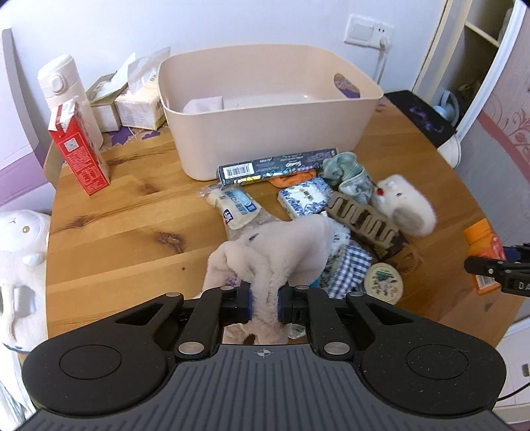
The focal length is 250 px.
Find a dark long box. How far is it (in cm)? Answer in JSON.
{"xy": [278, 166], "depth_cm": 28.3}
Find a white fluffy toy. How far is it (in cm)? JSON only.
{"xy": [404, 206], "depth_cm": 25.3}
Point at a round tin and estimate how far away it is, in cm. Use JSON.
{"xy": [384, 287], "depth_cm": 23.4}
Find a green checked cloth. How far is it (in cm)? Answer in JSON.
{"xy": [347, 172], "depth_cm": 27.3}
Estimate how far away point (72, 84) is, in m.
0.23
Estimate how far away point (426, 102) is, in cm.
74.8
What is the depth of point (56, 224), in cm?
26.0
